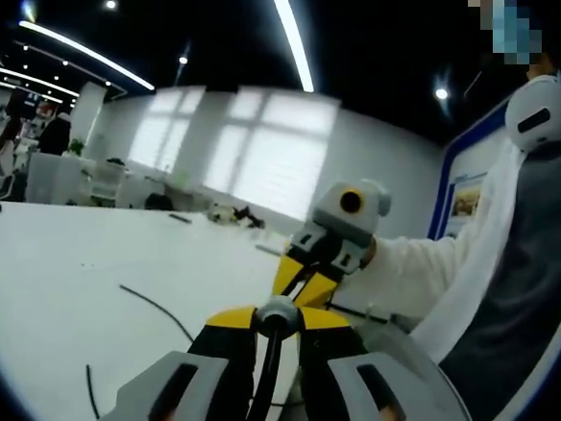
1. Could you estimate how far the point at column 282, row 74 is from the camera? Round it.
~264cm
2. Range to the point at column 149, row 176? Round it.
~306cm
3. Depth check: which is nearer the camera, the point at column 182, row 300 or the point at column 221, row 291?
the point at column 182, row 300
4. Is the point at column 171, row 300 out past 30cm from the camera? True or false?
true
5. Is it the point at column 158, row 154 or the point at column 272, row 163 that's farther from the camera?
the point at column 158, row 154
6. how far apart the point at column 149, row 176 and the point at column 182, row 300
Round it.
~342cm
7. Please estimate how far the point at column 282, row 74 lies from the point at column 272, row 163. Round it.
~149cm
